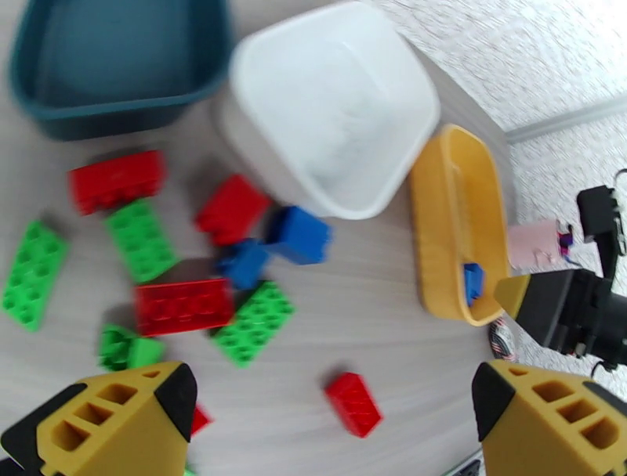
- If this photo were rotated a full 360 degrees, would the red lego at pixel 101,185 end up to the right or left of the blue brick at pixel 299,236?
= left
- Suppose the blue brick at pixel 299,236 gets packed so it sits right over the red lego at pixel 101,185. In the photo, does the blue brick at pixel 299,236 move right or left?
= left
